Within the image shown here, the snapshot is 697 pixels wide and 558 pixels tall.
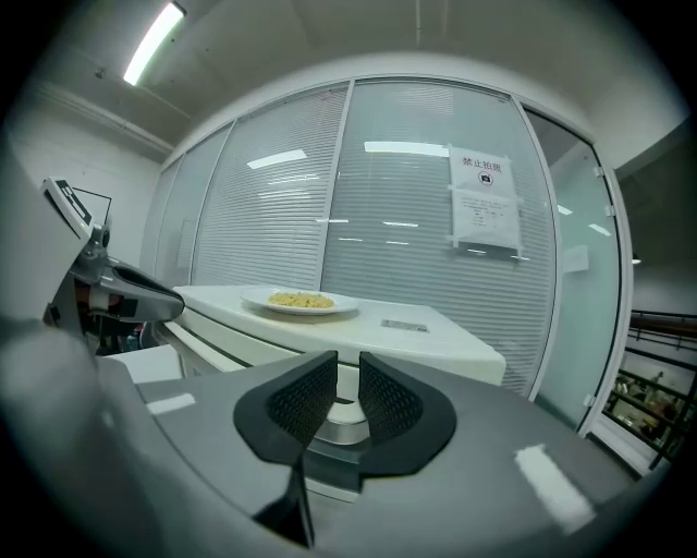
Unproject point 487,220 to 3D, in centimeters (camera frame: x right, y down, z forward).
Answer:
(53.9, -21.0, 51.4)

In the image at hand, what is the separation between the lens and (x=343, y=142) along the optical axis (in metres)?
0.688

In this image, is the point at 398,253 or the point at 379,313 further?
the point at 398,253

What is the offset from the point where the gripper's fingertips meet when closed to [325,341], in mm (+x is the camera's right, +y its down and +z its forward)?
(-12, -2, 12)

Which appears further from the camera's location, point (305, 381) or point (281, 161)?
point (281, 161)

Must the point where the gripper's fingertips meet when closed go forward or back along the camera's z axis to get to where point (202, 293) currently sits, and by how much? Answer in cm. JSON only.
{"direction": "forward", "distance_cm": 8.3}

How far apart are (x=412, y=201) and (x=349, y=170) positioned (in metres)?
0.317

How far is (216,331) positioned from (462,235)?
0.729 m

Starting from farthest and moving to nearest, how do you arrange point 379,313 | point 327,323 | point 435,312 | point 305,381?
1. point 435,312
2. point 379,313
3. point 327,323
4. point 305,381

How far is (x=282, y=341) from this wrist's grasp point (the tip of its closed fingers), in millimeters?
53

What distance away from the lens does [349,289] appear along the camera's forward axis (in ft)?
2.135

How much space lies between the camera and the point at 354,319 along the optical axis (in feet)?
0.569

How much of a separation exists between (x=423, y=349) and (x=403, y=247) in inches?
21.44

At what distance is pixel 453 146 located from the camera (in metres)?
0.555

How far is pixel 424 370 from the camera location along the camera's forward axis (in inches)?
3.09

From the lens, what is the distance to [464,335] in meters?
0.138

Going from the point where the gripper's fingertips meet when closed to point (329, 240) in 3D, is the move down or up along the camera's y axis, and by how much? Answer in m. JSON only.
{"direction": "up", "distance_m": 0.196}

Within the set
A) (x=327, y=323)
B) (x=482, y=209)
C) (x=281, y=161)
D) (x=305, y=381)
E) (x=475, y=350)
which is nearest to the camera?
(x=305, y=381)

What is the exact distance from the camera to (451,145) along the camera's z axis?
1.830 feet

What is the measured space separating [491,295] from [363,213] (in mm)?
611

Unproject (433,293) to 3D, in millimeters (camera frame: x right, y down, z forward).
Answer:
(316, 73, 573)

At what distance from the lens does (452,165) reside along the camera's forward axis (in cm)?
55.4

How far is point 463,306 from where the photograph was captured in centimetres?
54.3

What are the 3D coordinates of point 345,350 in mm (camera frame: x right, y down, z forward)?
(-3, 56, 114)

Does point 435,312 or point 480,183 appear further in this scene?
point 480,183

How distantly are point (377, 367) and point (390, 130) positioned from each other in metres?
0.947

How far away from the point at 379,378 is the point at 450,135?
0.970m
